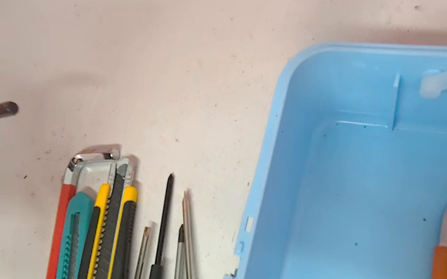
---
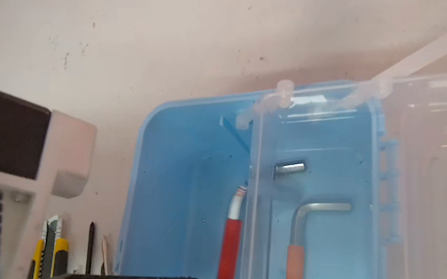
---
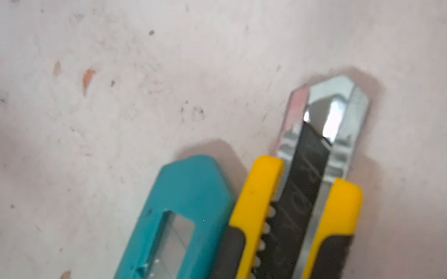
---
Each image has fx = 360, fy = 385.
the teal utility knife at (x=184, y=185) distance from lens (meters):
0.099
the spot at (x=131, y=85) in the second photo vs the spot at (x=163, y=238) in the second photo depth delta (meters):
0.125
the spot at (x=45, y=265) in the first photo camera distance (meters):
0.298
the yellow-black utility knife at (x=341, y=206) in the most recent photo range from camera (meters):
0.083
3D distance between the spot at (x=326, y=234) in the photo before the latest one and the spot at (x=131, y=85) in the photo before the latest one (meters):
0.242
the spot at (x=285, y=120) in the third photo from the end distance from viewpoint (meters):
0.188
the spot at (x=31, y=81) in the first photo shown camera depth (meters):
0.384
